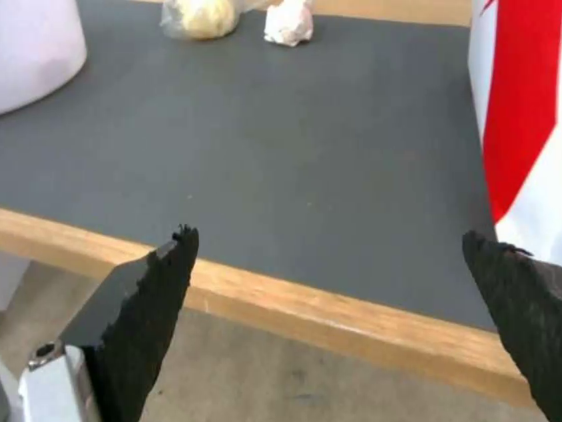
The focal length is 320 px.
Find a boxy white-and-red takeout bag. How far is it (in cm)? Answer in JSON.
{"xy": [546, 62], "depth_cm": 15.7}
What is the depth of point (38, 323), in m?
1.035
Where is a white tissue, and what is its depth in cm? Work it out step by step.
Position in the image: (293, 24)
Opposite edges: (266, 23), (312, 23)
Apparent size = 312 - 266 = 46 px
Real size: about 6.3 cm
Distance = focal length * real size / apparent size = 320 * 6.3 / 46 = 43.8 cm
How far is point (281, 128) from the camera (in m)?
0.328
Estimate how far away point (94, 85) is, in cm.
38.6
